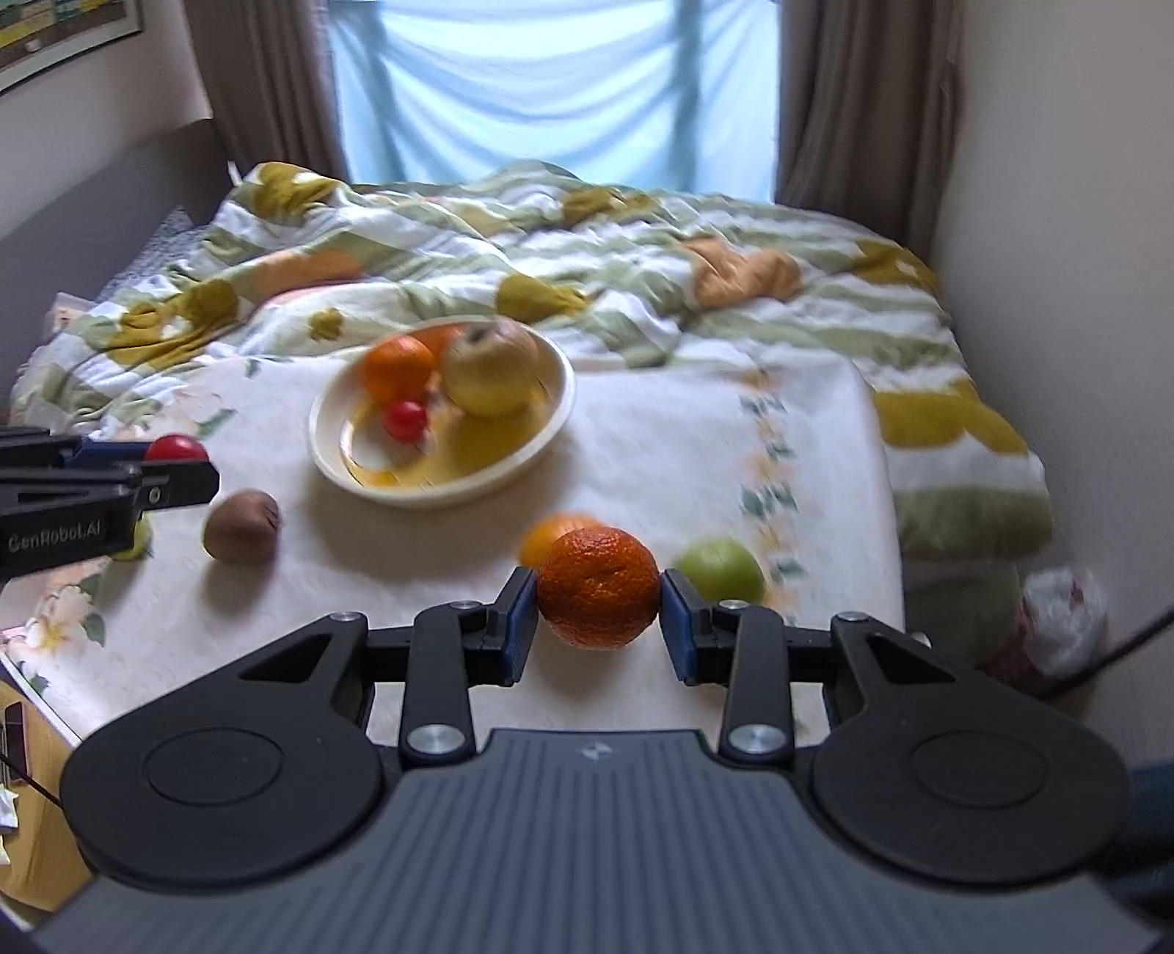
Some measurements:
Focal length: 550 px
1. How wide does the hand have to open to take the rough orange mandarin at pixel column 596, row 577 (cm)? Roughly is fine.
about 3 centimetres
2. Is it the green fruit at pixel column 719, row 568 or the white bowl at pixel column 336, row 402 that's closer to the camera?
the green fruit
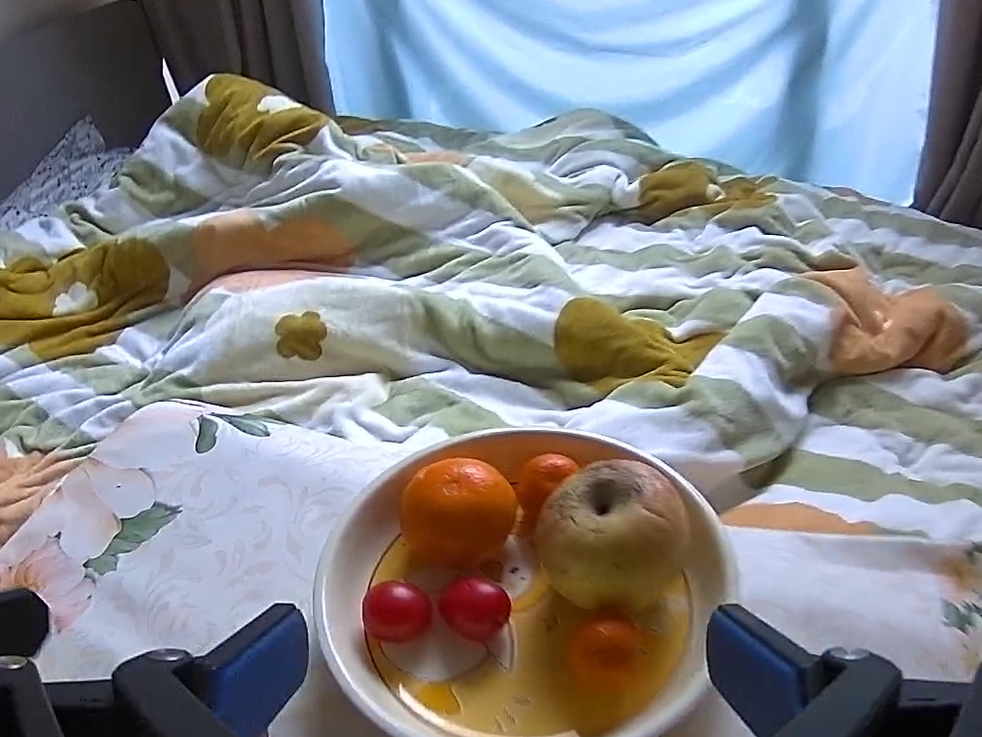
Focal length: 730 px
3. How wide does the hand have to open to take the orange at pixel column 456, row 505 (cm)? Roughly is fine.
about 6 centimetres
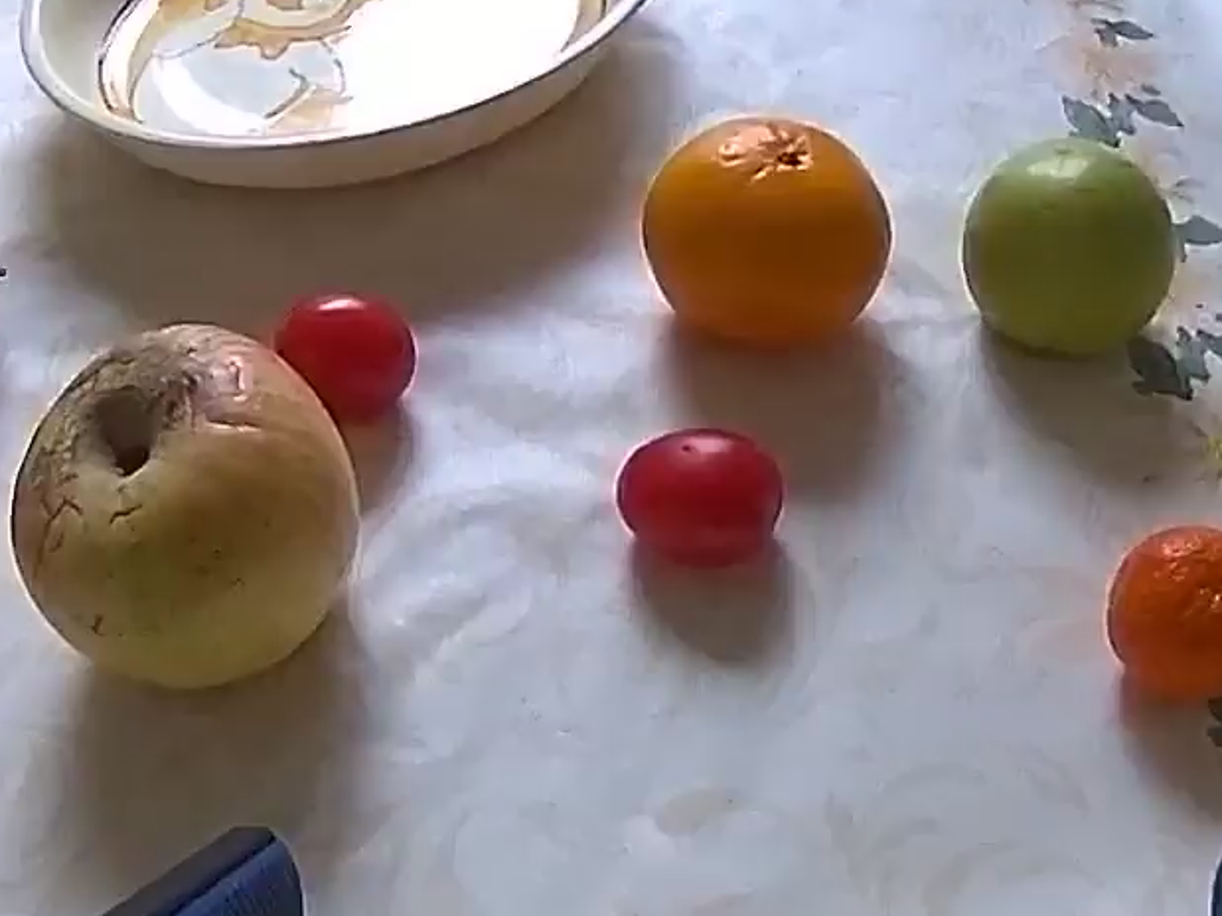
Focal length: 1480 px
4. How wide does the hand have to open to take the green apple at pixel column 1072, row 231 (cm)? Roughly is fine.
about 5 centimetres
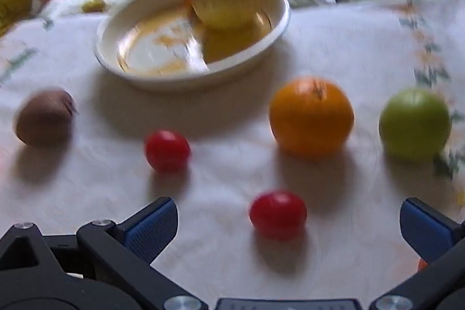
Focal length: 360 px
5. How wide does the hand have to open to take the red tomato at pixel column 277, row 214 (cm)? Roughly is fine.
about 3 centimetres
